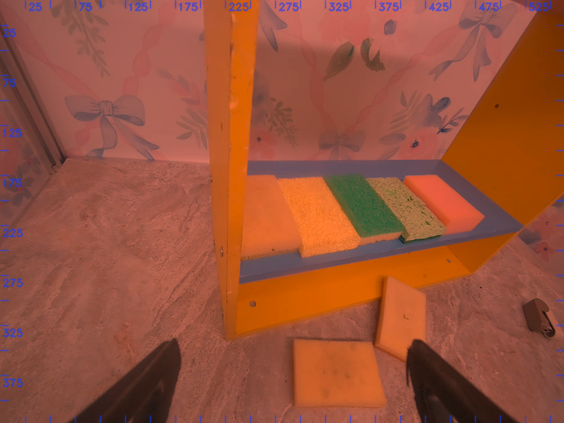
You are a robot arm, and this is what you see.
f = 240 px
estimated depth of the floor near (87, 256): 0.385m.
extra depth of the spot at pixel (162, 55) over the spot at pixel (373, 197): 0.154m.
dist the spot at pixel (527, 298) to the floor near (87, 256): 0.830m.
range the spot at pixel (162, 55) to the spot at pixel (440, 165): 0.612m.
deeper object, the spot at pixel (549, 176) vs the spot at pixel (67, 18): The spot at pixel (67, 18).
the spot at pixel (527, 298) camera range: 0.468m.
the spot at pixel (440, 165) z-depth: 0.497m.
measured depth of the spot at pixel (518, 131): 0.390m.
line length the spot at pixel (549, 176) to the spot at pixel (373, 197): 0.295m.
